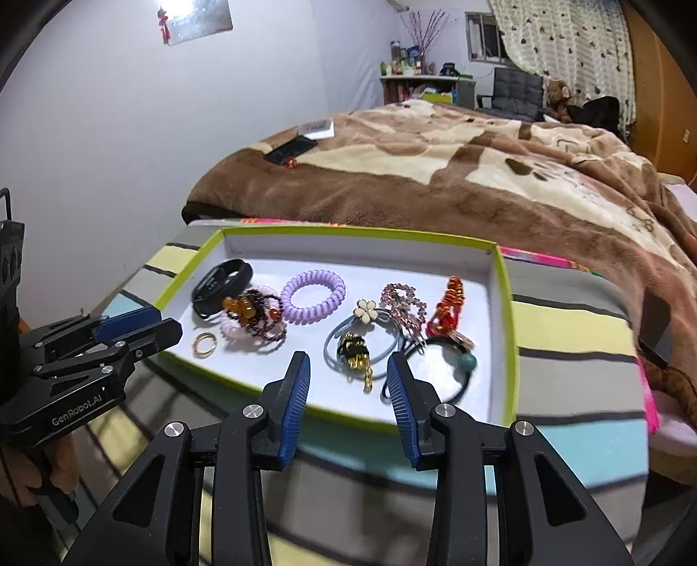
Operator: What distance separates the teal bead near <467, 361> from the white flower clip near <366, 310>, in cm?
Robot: 7.6 cm
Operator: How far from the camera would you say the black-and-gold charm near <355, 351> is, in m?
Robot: 0.165 m
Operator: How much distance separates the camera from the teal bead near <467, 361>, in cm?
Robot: 14.9 cm
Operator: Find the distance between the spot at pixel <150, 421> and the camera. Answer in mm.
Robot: 146 mm
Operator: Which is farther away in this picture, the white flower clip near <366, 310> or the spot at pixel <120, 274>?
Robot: the spot at pixel <120, 274>
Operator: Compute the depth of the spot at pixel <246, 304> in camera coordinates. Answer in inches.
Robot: 7.0 in
